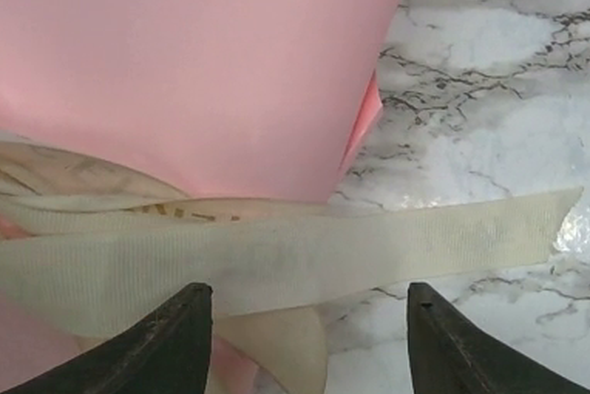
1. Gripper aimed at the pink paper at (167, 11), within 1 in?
No.
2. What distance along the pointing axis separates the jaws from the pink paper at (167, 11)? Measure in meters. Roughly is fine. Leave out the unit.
0.06
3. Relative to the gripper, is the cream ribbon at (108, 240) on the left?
Yes.
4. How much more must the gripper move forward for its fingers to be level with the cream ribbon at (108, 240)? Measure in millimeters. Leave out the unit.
7
